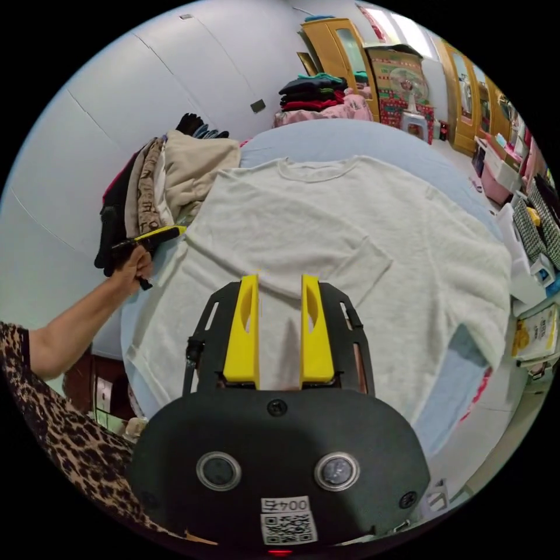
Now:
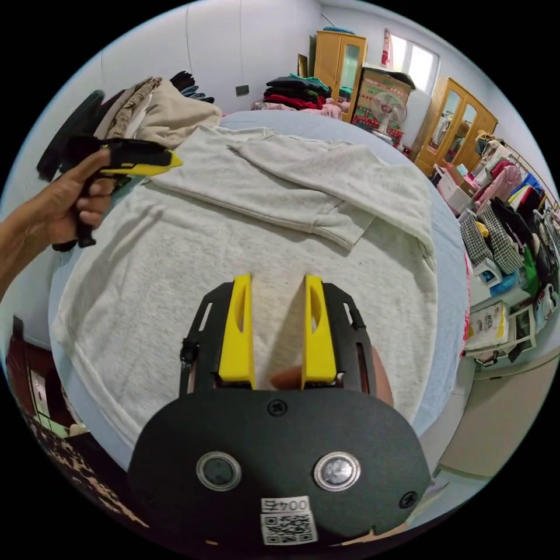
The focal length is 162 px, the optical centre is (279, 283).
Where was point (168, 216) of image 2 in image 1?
[205, 279]
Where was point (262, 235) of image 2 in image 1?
[271, 303]
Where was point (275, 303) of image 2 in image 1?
[277, 364]
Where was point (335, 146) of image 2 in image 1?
[351, 167]
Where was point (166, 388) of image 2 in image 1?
hidden
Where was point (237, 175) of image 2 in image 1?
[254, 233]
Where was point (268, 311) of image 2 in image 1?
[272, 369]
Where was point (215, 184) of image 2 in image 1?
[237, 246]
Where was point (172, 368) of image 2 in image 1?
hidden
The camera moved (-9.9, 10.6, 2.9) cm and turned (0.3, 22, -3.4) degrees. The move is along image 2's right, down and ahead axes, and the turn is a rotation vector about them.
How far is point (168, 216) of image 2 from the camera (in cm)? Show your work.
In image 1: (205, 279)
Lens distortion: too large to triangulate
Estimated depth ≈ 25.7 cm
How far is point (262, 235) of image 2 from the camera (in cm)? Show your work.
In image 1: (271, 303)
Lens distortion: small
Corrected for the turn = (271, 303) rotated by (-0.3, -22, 3.4) degrees = (203, 303)
Parallax in y = 303 − 235 = 68 px
Pixels from centre = 303 − 283 = 20 px
Depth = (focal length × move down − pixels from centre × move ahead) / parallax = (162 × 10.6 − 20 × 2.9) / 68 = (1717.2 − 58) / 68 = 1659.2 / 68 = 24.4 cm
